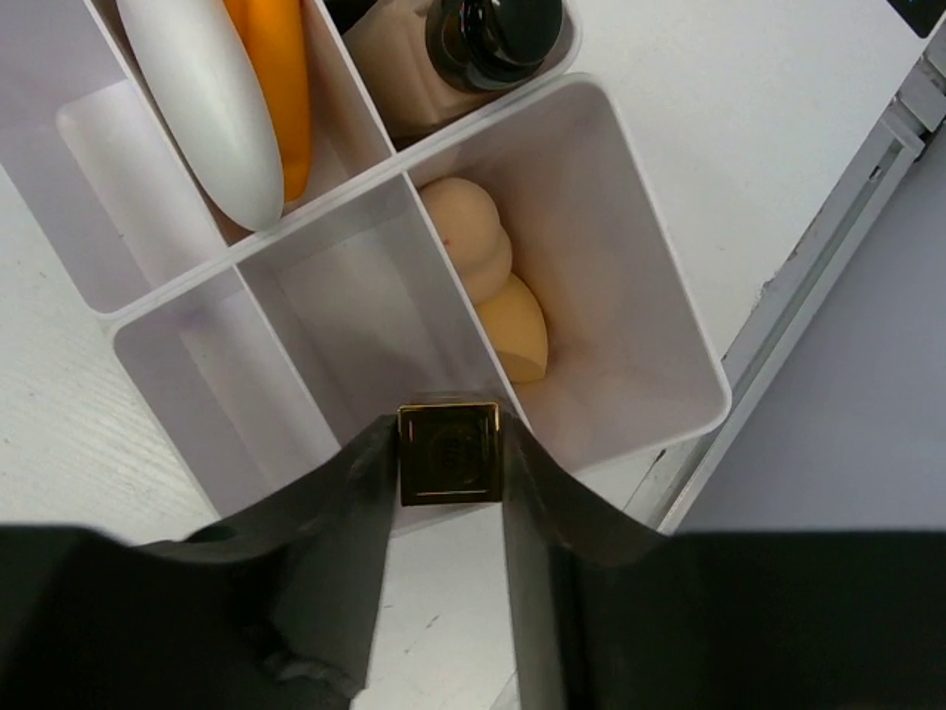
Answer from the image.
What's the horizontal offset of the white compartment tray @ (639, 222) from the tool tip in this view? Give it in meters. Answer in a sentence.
The TCP must translate sideways to align with the white compartment tray, by 0.048 meters right.
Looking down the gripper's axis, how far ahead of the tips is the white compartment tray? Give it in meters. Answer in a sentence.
Counting only the direction the gripper points, the white compartment tray is ahead of the jaw tips by 0.040 meters.
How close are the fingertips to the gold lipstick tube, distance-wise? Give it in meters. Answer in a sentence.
The separation between the fingertips and the gold lipstick tube measures 0.014 meters.
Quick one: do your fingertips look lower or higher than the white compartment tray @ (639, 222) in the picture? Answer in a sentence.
In the picture, the fingertips appear lower than the white compartment tray @ (639, 222).
